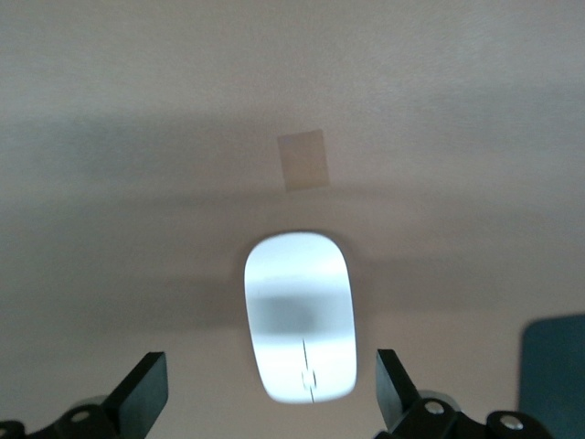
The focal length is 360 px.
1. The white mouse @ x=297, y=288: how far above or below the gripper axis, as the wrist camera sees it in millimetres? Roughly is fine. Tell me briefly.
Around 21 mm up, I think.
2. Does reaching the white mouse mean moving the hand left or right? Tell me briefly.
Right, no doubt.
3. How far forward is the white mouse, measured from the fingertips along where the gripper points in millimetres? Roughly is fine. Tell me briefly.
42 mm.
